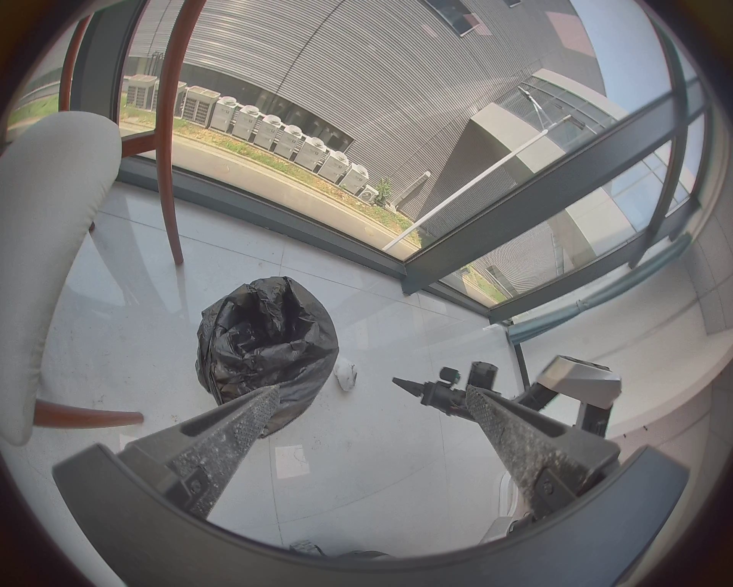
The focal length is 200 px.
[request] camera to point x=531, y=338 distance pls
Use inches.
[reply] 89.1 in
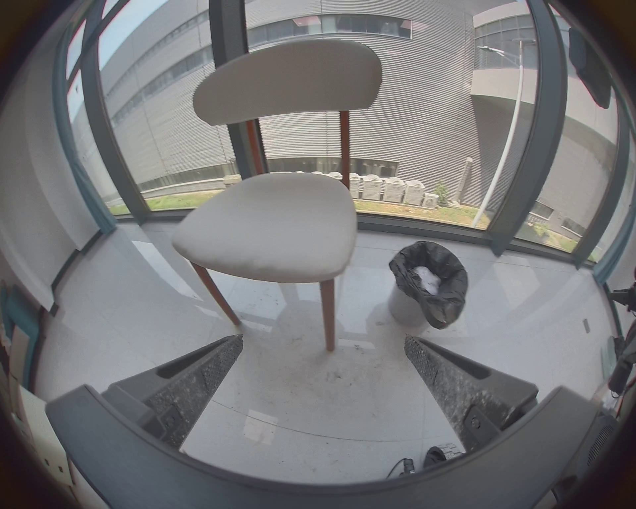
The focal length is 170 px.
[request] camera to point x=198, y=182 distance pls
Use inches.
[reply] 40.3 in
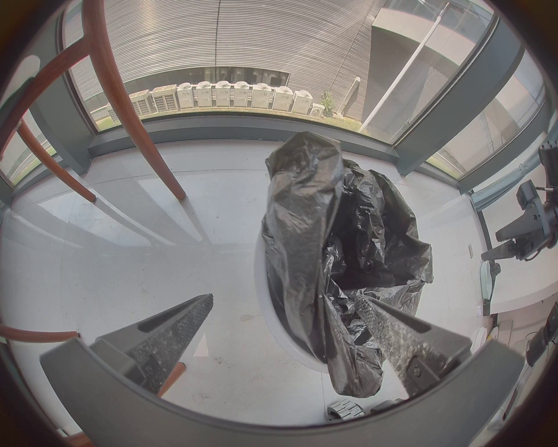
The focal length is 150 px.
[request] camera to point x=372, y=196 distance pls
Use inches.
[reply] 5.2 in
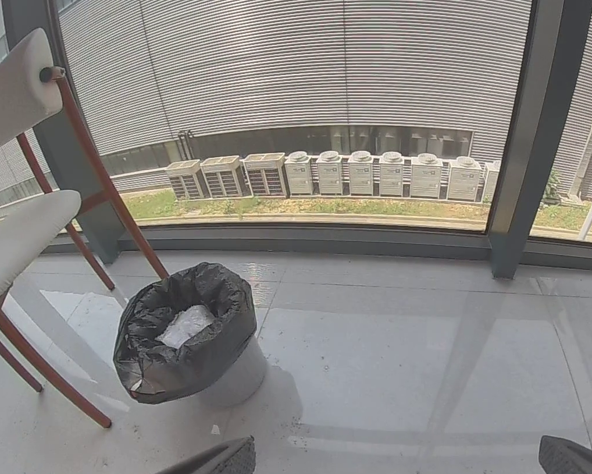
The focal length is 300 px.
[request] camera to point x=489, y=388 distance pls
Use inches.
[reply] 19.8 in
